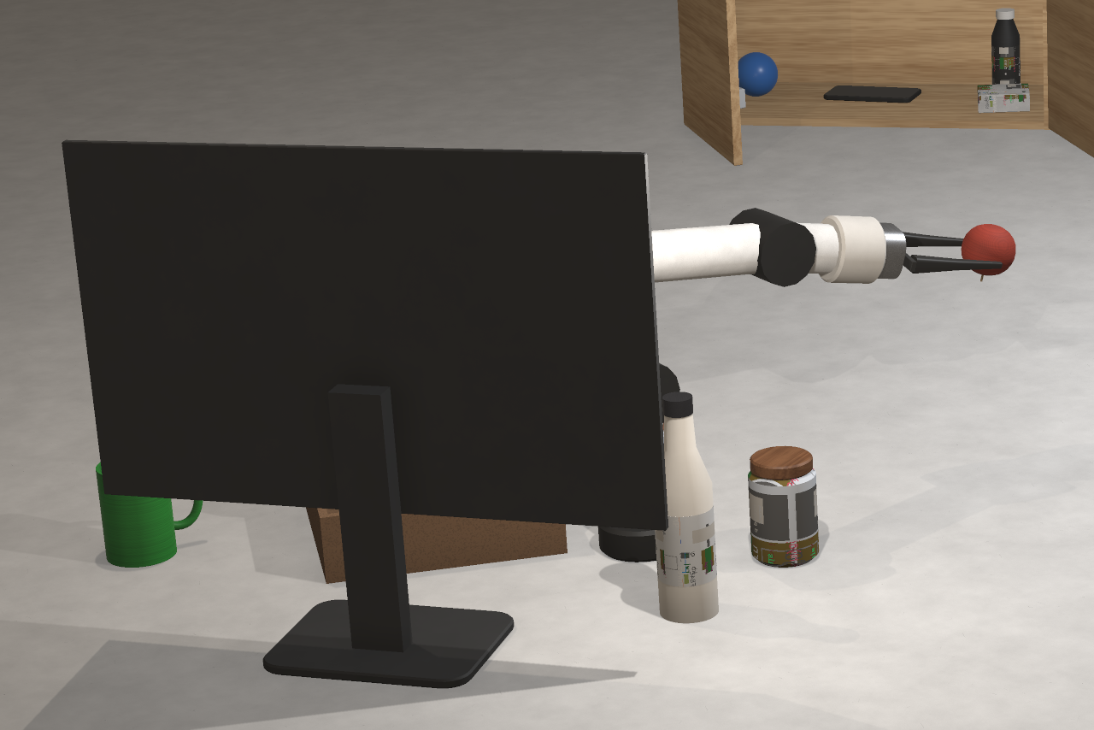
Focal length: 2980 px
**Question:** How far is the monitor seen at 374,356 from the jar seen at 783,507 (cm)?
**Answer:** The Euclidean distance from the monitor seen at 374,356 to the jar seen at 783,507 measures 49 cm.

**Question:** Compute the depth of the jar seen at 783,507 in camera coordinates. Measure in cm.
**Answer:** The distance between the lens and the jar seen at 783,507 is 309 cm.

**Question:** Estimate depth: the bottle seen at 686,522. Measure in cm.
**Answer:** From the viewpoint of this photo, the bottle seen at 686,522 is 296 cm away.

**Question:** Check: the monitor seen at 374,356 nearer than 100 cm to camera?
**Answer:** No.

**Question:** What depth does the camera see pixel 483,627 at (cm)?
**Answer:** From the look of it, pixel 483,627 is 300 cm from the camera.

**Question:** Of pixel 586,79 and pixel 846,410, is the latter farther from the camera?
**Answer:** No.

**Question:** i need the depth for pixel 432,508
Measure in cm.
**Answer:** The camera depth at pixel 432,508 is 292 cm.

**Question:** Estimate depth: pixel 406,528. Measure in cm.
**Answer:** Pixel 406,528 has a depth from the camera of 316 cm.

